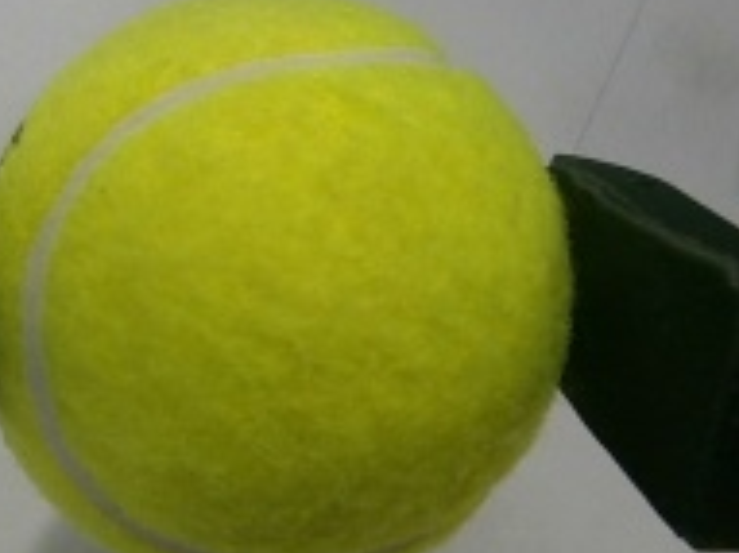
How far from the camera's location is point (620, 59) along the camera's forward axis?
0.939 feet

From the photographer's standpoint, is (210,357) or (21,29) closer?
(210,357)

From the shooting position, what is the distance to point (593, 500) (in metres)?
0.192

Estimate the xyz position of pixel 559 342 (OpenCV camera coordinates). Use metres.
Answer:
(0.020, 0.007, 0.098)

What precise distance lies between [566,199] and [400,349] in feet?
0.122

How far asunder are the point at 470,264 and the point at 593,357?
0.028 m

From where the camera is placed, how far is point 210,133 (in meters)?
0.079

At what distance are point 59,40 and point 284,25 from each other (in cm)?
15.0

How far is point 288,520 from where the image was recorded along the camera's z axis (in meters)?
0.084

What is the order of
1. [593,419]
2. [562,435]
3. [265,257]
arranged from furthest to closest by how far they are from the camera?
[562,435] → [593,419] → [265,257]

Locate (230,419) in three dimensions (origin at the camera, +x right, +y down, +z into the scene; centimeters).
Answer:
(-1.4, 1.4, 8.0)

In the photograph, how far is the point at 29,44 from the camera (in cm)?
21.0

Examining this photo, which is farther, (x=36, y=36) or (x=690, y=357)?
(x=36, y=36)

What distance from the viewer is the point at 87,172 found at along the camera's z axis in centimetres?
8.0

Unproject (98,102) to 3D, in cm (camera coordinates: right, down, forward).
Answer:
(-2.8, -1.8, 8.3)

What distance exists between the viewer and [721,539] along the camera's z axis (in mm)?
92

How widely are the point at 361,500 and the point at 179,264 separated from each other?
0.030 m

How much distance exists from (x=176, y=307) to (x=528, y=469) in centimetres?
13.0

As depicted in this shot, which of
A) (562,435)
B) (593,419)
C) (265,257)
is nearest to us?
(265,257)

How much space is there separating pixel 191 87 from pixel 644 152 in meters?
0.207

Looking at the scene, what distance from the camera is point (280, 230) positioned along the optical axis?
7.9 cm

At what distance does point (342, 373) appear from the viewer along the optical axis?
8.1 cm

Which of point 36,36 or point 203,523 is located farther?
point 36,36
